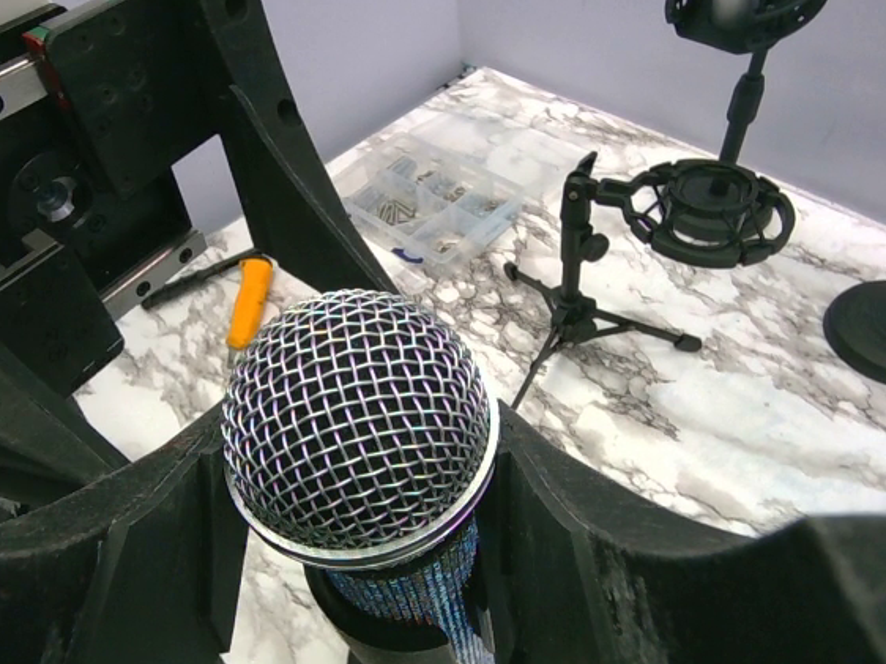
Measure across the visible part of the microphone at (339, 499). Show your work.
Real size ~ 4.1 cm
Edge pixels: (235, 502), (479, 496)
Apparent size = sqrt((479 - 235)**2 + (502 - 496)**2) = 244 px
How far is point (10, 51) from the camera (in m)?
0.155
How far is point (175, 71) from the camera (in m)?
0.179
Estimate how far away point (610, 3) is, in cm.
70.4
